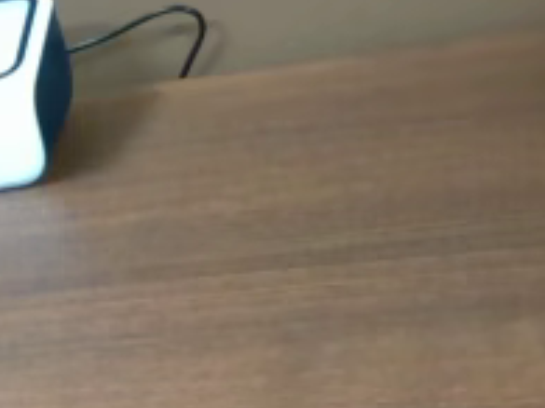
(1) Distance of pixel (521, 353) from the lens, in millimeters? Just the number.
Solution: 360
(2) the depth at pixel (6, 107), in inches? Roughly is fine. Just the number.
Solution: 21
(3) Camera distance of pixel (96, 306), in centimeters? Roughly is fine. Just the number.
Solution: 44
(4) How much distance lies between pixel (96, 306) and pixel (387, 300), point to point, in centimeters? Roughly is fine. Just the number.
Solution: 14
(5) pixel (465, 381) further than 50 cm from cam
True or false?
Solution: false
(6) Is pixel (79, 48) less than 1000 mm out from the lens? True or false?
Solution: true
